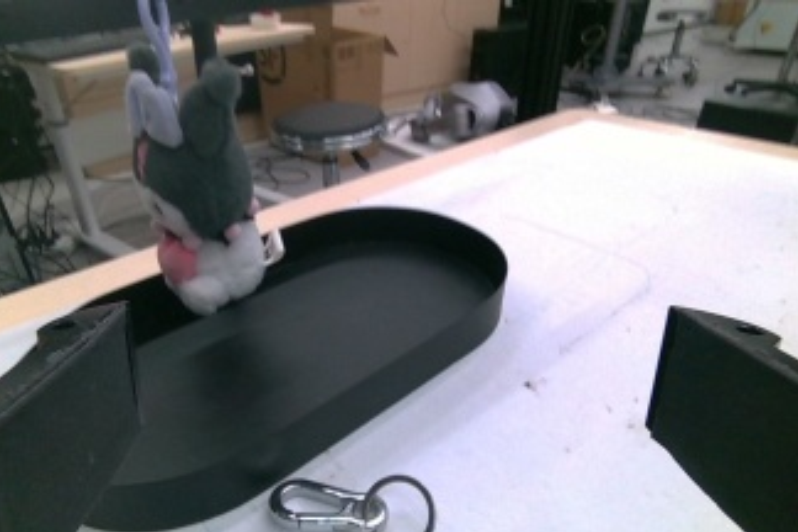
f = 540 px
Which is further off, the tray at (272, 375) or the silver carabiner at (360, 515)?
The tray
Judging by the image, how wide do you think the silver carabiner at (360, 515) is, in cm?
1.8 centimeters
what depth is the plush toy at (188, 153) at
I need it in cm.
24.5 centimeters
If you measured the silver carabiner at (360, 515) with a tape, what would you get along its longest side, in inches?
1.9 inches
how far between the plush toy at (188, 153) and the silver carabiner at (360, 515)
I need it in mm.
174 millimeters
